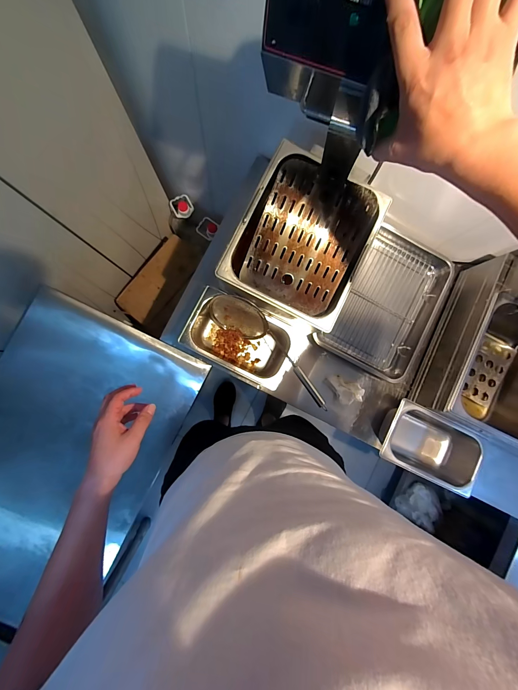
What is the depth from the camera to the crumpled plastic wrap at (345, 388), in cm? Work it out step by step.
Opposite edges: (325, 381), (364, 396)
Actual span across the view ≈ 11.6 cm
Span in the image = sqrt((364 - 325)^2 + (396 - 381)^2) = 42 px
Focal length ≈ 280 px
Distance from the camera = focal length * actual span / span in the image = 280 * 11.6 / 42 = 77.3 cm
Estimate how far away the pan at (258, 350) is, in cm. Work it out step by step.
Opposite edges: (188, 318), (297, 380)
Actual span across the view ≈ 32.8 cm
Span in the image = sqrt((297 - 188)^2 + (380 - 318)^2) = 125 px
Distance from the camera = focal length * actual span / span in the image = 280 * 32.8 / 125 = 73.5 cm
